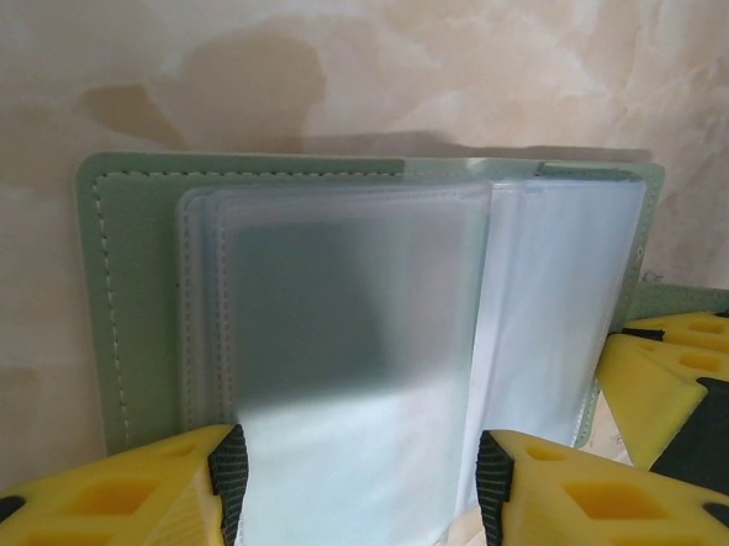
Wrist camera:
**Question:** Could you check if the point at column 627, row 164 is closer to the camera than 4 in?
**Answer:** No

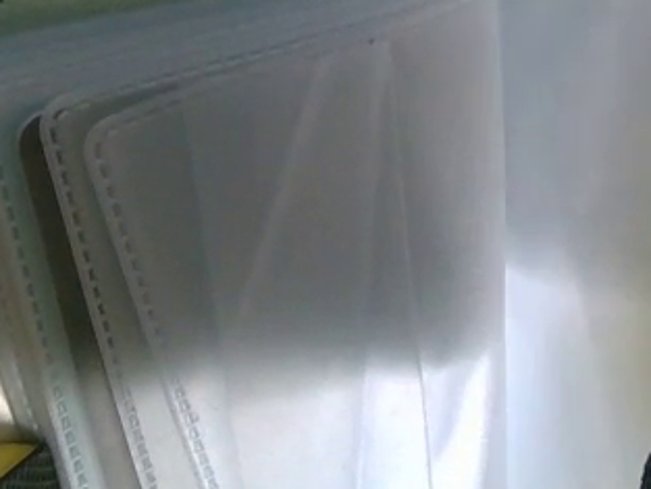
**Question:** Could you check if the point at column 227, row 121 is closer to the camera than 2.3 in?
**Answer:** No

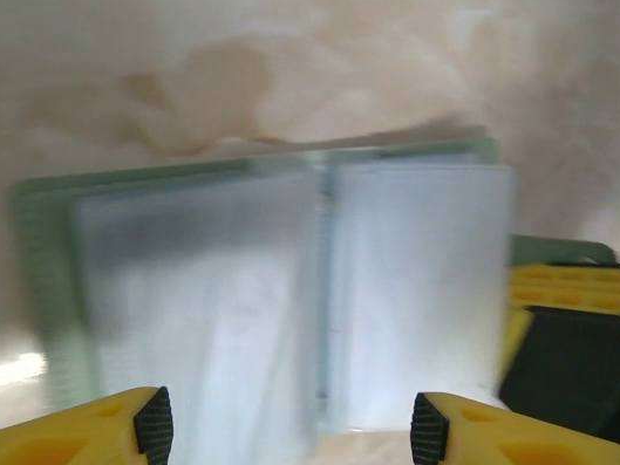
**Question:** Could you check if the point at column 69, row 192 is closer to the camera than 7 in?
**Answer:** Yes

